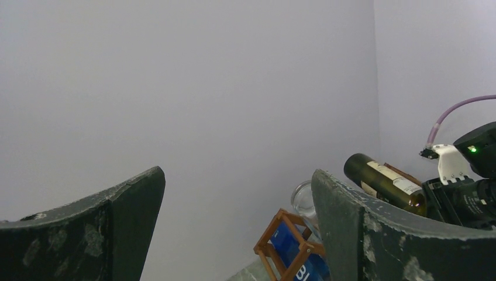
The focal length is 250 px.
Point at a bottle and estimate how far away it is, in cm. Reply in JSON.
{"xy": [379, 181], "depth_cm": 55.0}
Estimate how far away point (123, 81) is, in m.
0.506
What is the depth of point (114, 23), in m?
0.473
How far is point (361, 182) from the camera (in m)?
0.594
